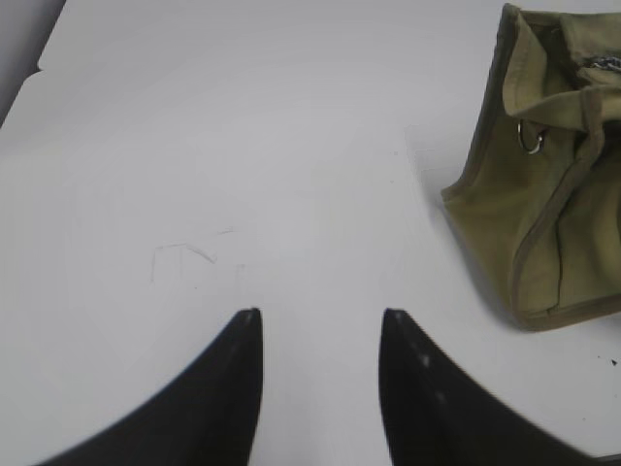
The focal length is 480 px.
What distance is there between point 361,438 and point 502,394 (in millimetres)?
109

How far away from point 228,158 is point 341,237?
170mm

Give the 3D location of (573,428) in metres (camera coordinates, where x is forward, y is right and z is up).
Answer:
(0.334, 0.183, -0.147)

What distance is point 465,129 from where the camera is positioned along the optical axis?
1.815 ft

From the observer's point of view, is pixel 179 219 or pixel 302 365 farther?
pixel 179 219

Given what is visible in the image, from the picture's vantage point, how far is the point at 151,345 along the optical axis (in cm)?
39.1

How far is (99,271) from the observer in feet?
1.45

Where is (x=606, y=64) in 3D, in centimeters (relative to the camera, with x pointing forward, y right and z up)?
(29.6, 18.2, 9.4)

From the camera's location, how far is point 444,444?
0.07 meters

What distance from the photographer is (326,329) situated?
1.287 ft

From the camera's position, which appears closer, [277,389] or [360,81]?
[277,389]

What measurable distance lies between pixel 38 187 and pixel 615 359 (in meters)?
0.56

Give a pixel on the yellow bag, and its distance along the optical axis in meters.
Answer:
(553, 194), 0.305 meters

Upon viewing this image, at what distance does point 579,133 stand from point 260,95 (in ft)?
1.37

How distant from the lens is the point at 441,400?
3.09 inches

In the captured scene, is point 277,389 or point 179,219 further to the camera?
point 179,219

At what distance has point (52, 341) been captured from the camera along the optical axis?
0.40 metres

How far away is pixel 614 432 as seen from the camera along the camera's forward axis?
331 mm
